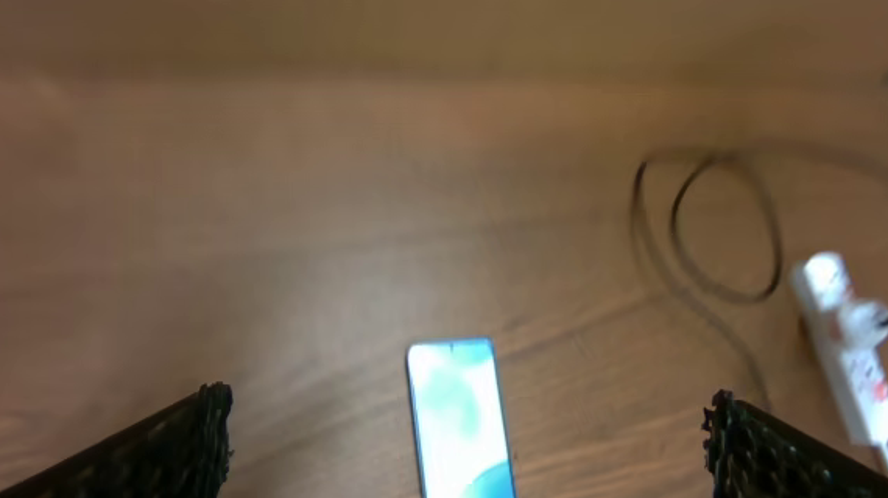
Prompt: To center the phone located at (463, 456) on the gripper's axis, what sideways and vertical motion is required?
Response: Shift 0.008 meters to the left and 0.262 meters down.

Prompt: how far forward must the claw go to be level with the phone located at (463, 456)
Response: Estimated 0.218 meters.

